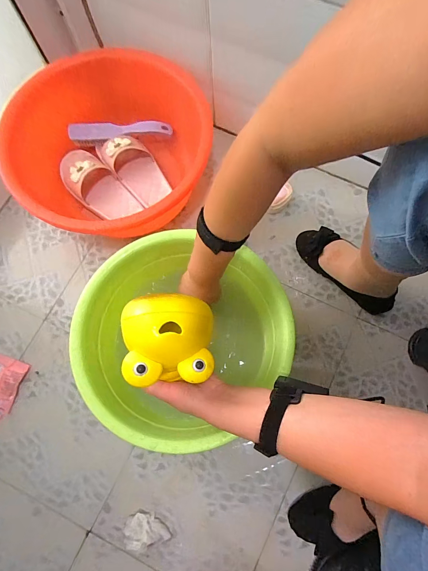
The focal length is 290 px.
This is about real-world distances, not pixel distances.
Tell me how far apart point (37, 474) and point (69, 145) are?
28.77 inches

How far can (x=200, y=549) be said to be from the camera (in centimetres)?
46.9

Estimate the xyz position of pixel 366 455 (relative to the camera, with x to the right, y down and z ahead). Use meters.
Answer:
(0.139, 0.156, 0.234)

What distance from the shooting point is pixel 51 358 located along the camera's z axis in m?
0.608

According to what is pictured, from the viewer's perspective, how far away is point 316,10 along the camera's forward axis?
491 millimetres

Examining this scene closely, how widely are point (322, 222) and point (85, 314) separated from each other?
1.777ft

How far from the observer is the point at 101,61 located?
26.27 inches

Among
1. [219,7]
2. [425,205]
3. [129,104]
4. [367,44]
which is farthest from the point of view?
[129,104]

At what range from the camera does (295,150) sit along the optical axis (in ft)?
0.871

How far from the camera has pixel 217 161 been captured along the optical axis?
0.732 m

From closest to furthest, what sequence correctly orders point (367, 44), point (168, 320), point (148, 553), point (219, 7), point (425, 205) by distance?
point (367, 44)
point (425, 205)
point (168, 320)
point (148, 553)
point (219, 7)

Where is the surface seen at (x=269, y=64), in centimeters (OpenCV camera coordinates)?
(10.7, -39.8, 58.6)

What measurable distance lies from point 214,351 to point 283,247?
296mm

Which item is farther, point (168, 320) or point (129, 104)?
point (129, 104)

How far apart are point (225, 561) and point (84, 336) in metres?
0.475

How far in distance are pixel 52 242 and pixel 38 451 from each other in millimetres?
440

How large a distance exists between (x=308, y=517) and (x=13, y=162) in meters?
0.942

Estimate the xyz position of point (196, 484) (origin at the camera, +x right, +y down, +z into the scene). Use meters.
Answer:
(-0.033, 0.387, 0.509)

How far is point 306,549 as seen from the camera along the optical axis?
1.470 ft

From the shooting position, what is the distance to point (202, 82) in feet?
2.259

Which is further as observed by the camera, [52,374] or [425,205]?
[52,374]

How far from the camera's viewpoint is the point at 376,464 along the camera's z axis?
0.739ft

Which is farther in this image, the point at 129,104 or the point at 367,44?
the point at 129,104
